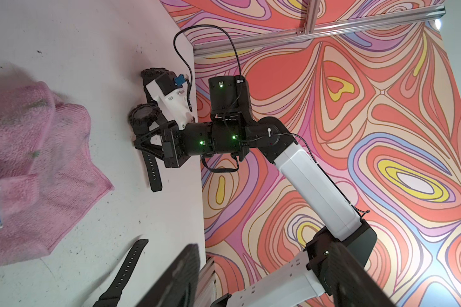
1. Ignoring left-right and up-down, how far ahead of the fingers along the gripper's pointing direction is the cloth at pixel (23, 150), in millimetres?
112 mm.
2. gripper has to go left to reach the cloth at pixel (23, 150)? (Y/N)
Y.
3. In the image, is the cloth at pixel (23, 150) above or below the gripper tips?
Above.
